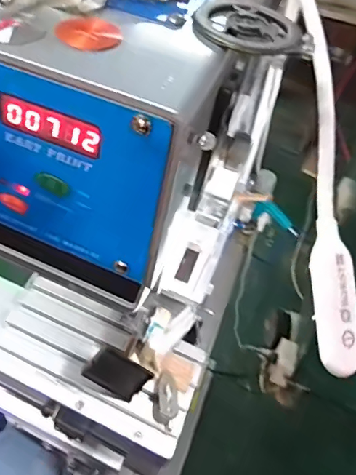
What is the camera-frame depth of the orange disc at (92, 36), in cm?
22.0
